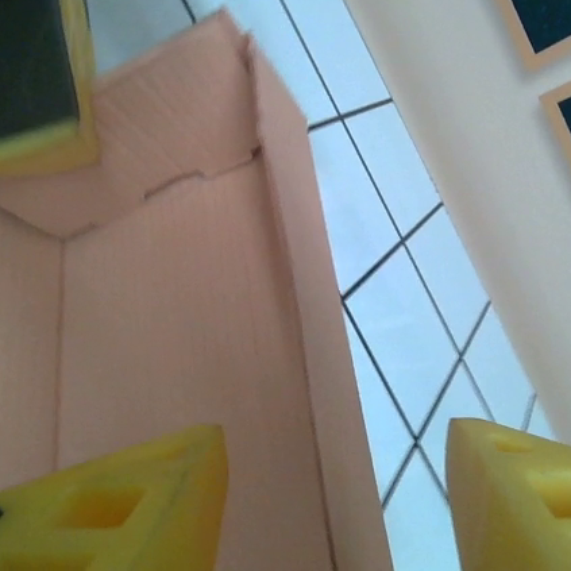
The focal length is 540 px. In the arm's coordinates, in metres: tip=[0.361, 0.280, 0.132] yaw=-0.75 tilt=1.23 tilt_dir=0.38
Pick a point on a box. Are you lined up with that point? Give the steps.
Box: pixel (85, 313)
Going straight down, the gripper lands at: (39, 503)
Offset right in the image ≈ -0.004 m
Offset up in the image ≈ 0.057 m
Image right, in the arm's axes = (cos(yaw), sin(yaw)) = (cos(-0.75), sin(-0.75)) = (0.732, -0.682)
Image up, in the arm's axes = (-sin(yaw), cos(yaw)) = (0.682, 0.732)
Move = offset right · image right + offset up · image up = -0.004 · (0.732, -0.682) + 0.057 · (0.682, 0.732) = (0.036, 0.044) m
Goal = tip + move = (0.361, 0.280) + (0.036, 0.044) = (0.397, 0.324) m
Distance to move = √(0.036² + 0.044²) = 0.057 m
Lined up (within 0.02 m)? 0.057 ≥ 0.02, so no
